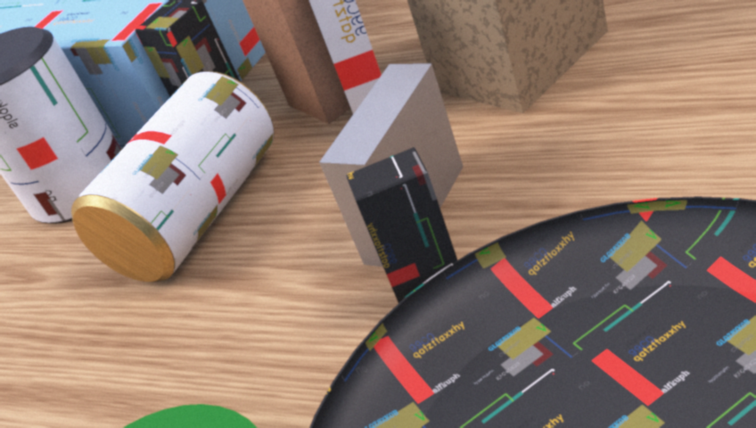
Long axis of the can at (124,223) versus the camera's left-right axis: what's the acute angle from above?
Roughly 65°.
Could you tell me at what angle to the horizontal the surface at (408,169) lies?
Roughly 0°.
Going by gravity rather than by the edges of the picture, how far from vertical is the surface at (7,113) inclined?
Roughly 0°.
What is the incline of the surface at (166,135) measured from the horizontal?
Roughly 18°.
